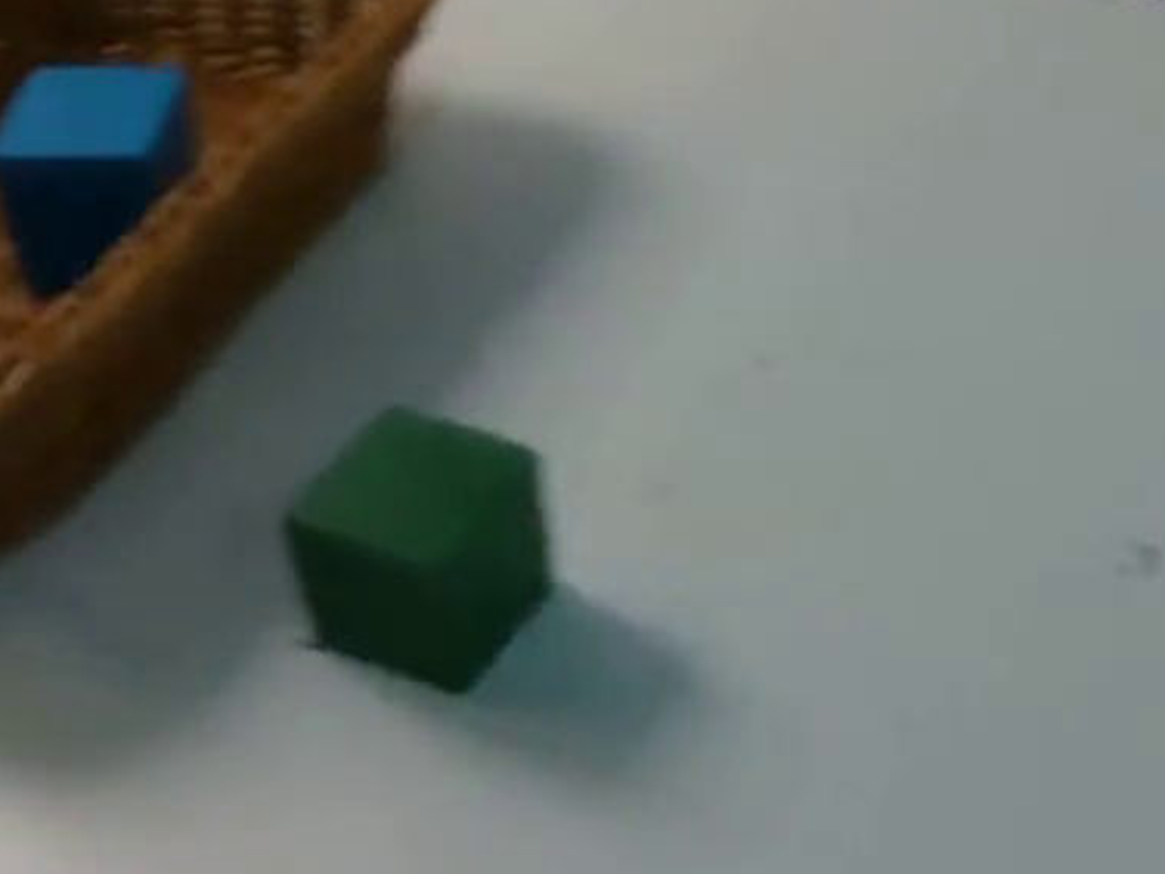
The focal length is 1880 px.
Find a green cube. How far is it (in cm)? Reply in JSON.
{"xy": [426, 550], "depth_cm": 48.3}
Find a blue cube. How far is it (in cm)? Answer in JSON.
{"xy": [88, 165], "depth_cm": 57.7}
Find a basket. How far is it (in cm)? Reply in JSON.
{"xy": [268, 193], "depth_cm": 59.7}
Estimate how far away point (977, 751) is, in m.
0.505
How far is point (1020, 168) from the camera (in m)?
0.682
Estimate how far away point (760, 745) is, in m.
0.507
